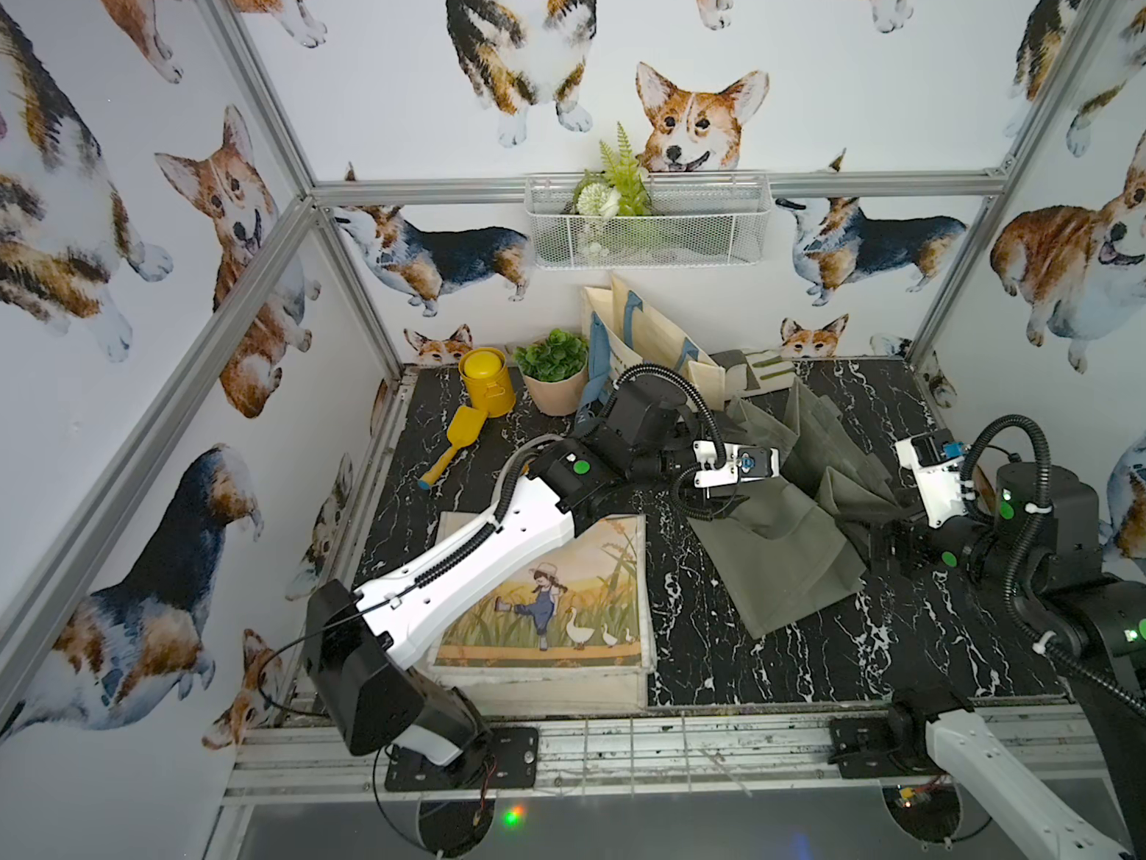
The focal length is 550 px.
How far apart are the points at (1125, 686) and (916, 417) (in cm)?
81.9
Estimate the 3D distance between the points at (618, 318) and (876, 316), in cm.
57.6
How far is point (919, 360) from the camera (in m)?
1.259
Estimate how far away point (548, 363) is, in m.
1.047
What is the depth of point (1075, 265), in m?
0.843
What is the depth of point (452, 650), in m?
0.801
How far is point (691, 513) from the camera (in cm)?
65.8
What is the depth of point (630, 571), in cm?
87.8
